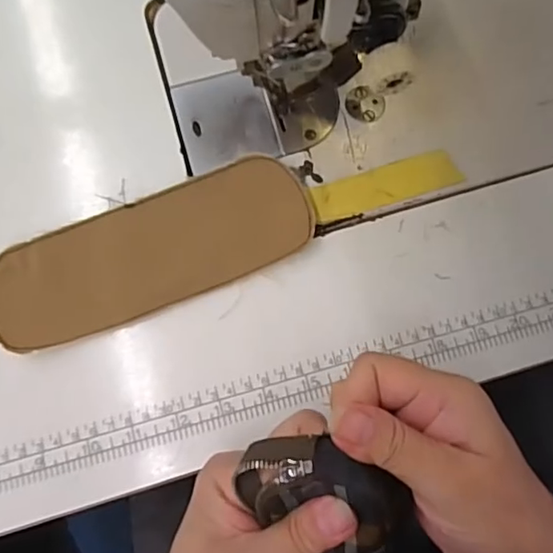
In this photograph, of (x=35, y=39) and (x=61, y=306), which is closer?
(x=61, y=306)

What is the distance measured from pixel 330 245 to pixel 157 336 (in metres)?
0.114

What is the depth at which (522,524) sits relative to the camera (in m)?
0.214

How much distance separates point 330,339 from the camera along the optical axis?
1.054 feet

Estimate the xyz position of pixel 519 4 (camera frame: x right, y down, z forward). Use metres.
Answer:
(0.160, -0.177, 0.352)

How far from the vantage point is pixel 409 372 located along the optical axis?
238 millimetres

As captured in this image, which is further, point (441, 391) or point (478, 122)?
point (478, 122)

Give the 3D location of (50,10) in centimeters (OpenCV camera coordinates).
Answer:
(-16.7, -20.0, 44.3)

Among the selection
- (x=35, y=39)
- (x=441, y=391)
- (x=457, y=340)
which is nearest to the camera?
(x=441, y=391)

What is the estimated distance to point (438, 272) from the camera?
324 mm

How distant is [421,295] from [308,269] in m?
0.069

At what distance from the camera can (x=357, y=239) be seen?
1.094 feet

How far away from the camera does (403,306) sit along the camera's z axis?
32.2cm

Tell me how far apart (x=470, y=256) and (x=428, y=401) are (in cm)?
12.5

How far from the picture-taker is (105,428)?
1.058 ft

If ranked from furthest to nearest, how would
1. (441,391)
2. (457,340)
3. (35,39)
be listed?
1. (35,39)
2. (457,340)
3. (441,391)

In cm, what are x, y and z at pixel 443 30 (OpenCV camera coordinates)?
(11.0, -15.8, 35.3)

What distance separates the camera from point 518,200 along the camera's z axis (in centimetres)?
33.0

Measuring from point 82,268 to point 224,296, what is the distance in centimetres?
8.5

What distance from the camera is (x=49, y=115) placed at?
410mm

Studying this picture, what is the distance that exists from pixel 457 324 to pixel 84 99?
1.024ft

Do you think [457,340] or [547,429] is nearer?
[457,340]

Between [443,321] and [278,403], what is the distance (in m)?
0.107
